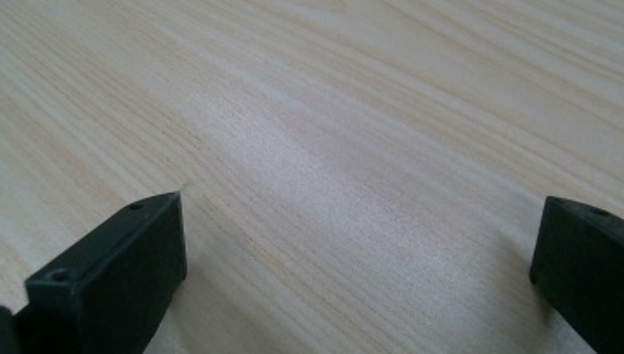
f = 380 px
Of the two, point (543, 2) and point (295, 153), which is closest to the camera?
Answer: point (295, 153)
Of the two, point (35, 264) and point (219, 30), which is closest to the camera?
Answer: point (35, 264)
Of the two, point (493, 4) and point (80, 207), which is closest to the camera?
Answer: point (80, 207)
